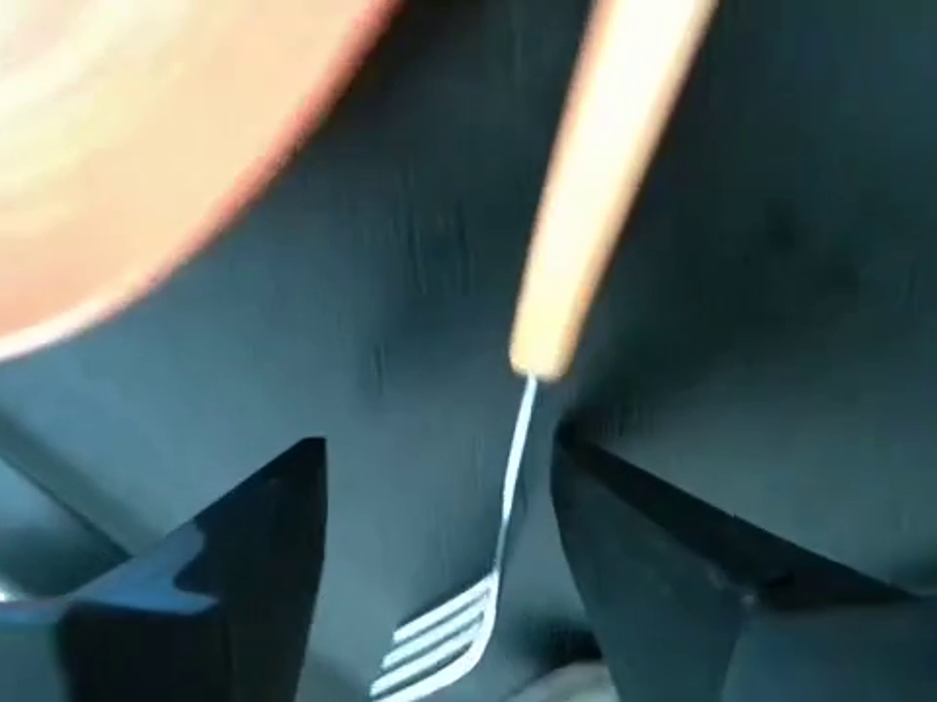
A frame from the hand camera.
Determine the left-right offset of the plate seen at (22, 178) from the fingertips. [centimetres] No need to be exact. 7 centimetres to the left
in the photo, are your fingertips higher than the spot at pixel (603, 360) no
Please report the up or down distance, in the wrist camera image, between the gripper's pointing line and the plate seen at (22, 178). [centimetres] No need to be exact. 5 centimetres up
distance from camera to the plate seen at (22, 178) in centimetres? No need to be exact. 11 centimetres
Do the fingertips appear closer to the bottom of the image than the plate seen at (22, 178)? yes
